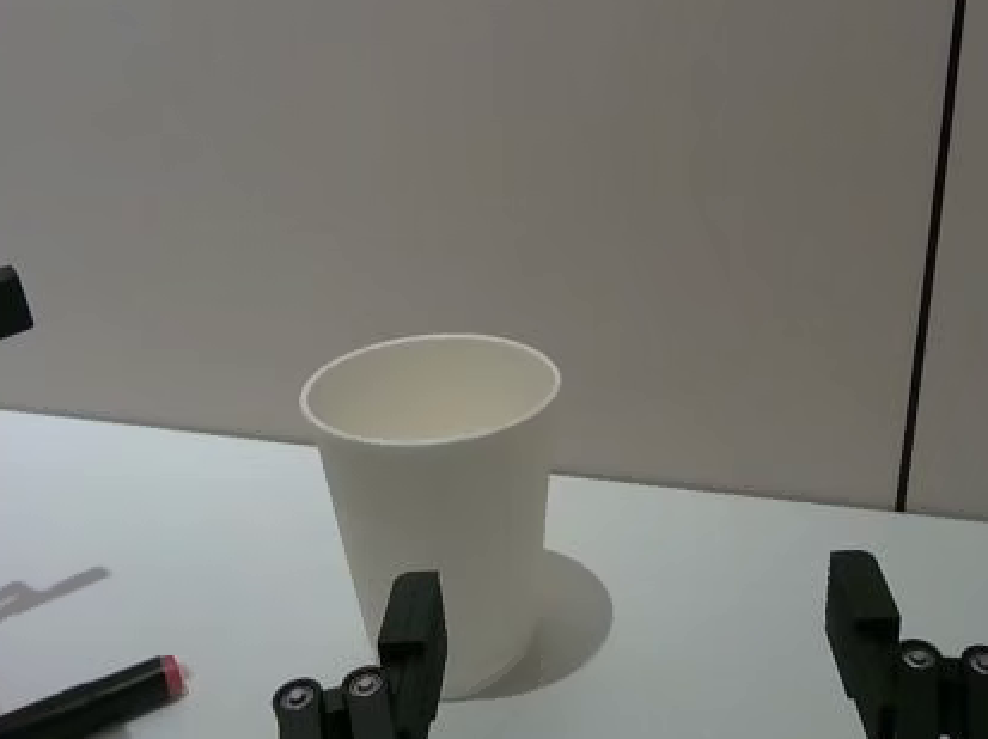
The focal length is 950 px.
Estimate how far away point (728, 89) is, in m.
0.391
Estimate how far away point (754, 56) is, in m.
0.383
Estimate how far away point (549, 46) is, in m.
0.401
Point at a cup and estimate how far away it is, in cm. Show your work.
Position in the image: (462, 453)
Endpoints: (336, 516), (544, 516)
Apparent size = 544 - 336 = 208 px
True size ≈ 7.1 cm
Distance from the camera = focal length × true size / apparent size = 950 × 7.1 / 208 = 32.4 cm
